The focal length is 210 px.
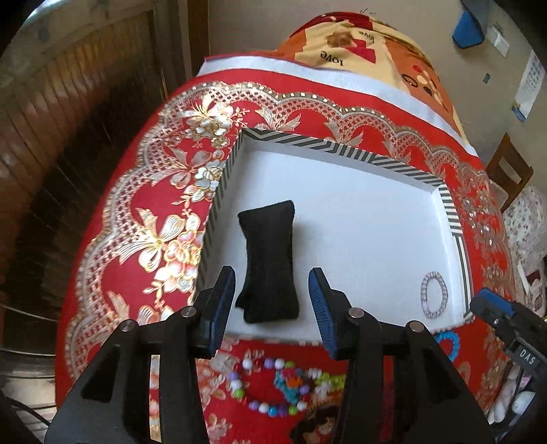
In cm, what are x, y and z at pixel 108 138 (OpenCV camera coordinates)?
(-33.9, -17.8, 31.9)

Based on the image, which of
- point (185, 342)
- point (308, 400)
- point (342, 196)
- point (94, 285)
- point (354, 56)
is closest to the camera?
point (185, 342)

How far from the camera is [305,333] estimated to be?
0.573 feet

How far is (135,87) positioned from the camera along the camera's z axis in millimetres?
340

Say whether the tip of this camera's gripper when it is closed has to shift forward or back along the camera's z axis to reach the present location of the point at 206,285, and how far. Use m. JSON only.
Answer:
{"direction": "forward", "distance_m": 0.039}

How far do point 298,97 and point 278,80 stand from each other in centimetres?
5.1

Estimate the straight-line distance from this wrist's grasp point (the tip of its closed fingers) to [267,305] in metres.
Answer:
0.038

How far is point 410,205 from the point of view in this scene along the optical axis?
26.3cm

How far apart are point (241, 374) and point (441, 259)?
0.961 feet

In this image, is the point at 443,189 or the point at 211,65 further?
the point at 211,65

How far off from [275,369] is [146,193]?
24.0cm

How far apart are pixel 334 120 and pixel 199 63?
1.770 ft

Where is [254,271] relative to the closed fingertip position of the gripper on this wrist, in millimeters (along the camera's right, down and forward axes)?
(-13, 4, 36)

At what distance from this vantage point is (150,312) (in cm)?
16.7

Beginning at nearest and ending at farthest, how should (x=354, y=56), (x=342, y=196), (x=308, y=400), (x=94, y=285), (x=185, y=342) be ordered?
1. (x=185, y=342)
2. (x=308, y=400)
3. (x=94, y=285)
4. (x=342, y=196)
5. (x=354, y=56)

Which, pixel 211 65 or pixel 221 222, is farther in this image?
pixel 211 65

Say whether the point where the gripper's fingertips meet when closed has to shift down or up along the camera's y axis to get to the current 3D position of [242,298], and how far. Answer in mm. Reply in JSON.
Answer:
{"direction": "down", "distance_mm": 26}

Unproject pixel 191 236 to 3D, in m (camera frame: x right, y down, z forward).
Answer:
(-0.083, 0.013, 0.209)

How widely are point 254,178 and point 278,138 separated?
0.060 m

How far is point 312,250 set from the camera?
0.214 m

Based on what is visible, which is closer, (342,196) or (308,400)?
(308,400)

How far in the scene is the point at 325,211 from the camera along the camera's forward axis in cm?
23.8

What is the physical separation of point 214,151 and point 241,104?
103 mm

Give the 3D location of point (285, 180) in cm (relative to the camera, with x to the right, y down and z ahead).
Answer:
(1.9, -5.2, 25.2)

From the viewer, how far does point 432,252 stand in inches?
9.05

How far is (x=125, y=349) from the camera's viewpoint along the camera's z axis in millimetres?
52

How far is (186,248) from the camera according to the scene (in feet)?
0.664
